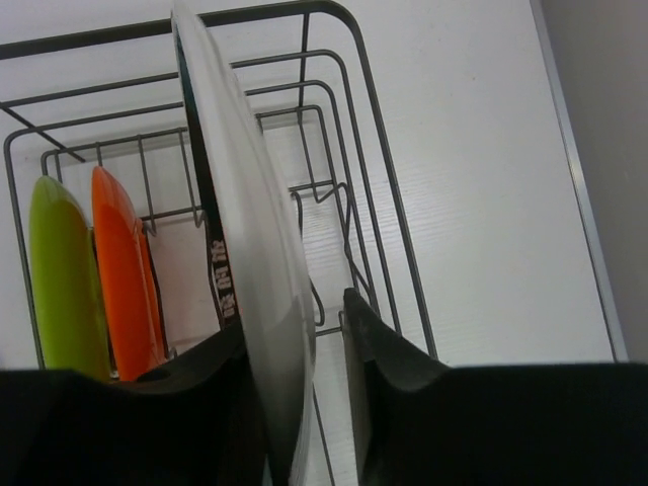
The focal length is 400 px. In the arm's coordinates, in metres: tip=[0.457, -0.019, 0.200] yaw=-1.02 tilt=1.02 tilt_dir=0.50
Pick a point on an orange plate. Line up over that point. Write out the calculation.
Orange plate: at (125, 273)
Spot straight below the gripper: (305, 300)
Offset right in the picture ≈ -0.081 m
Offset up in the picture ≈ 0.012 m
Picture right, in the arm's axes = (cos(yaw), sin(yaw)) = (cos(-1.02), sin(-1.02)) = (0.523, -0.852)
Picture up, in the arm's axes = (-sin(yaw), cos(yaw)) = (0.852, 0.523)
Move = offset right × picture right + offset up × picture up = -0.081 × (0.523, -0.852) + 0.012 × (0.852, 0.523) = (-0.032, 0.075) m
Goal = tip + move = (0.457, -0.019) + (-0.032, 0.075) = (0.425, 0.056) m
Length of the move = √((-0.032)² + 0.075²) = 0.082 m
Already lined up (within 0.02 m)? 0.082 ≥ 0.02, so no
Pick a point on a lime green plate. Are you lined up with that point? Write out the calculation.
Lime green plate: at (67, 273)
Spot straight below the gripper: (305, 300)
Offset right in the picture ≈ -0.109 m
Offset up in the picture ≈ 0.013 m
Picture right, in the arm's axes = (cos(yaw), sin(yaw)) = (cos(-1.02), sin(-1.02)) = (0.523, -0.852)
Picture up, in the arm's axes = (-sin(yaw), cos(yaw)) = (0.852, 0.523)
Move = offset right × picture right + offset up × picture up = -0.109 × (0.523, -0.852) + 0.013 × (0.852, 0.523) = (-0.046, 0.100) m
Goal = tip + move = (0.457, -0.019) + (-0.046, 0.100) = (0.411, 0.081) m
Length of the move = √((-0.046)² + 0.100²) = 0.110 m
Lined up (within 0.02 m)? 0.110 ≥ 0.02, so no
